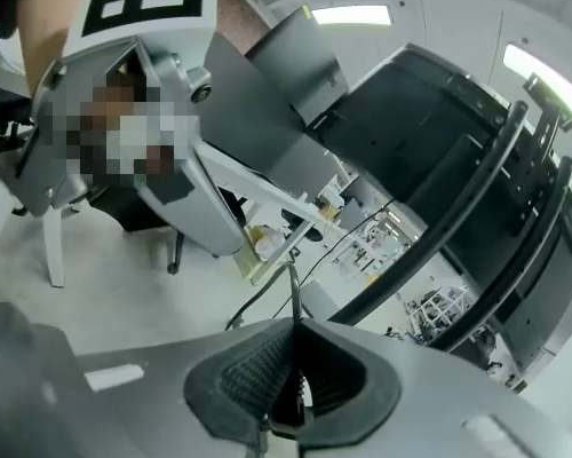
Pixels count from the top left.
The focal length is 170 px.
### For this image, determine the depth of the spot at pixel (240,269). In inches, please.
51.7

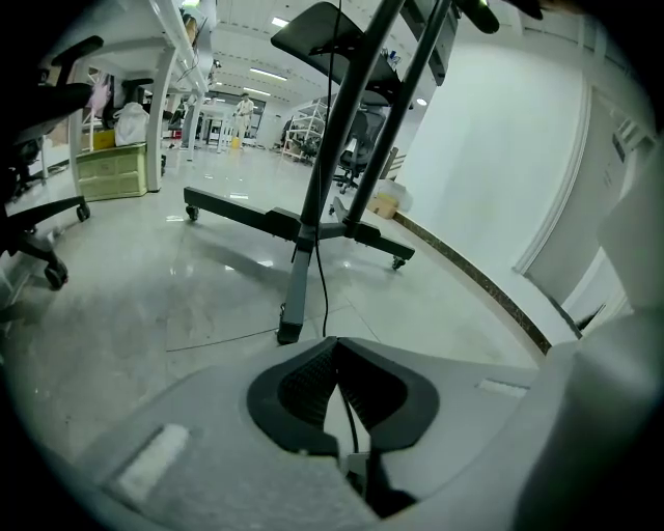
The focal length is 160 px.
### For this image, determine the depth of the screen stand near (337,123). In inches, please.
9.7

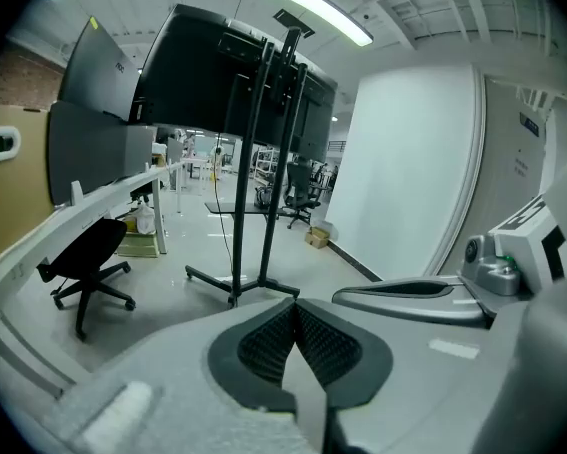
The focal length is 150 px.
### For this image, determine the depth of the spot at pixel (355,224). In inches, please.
63.4

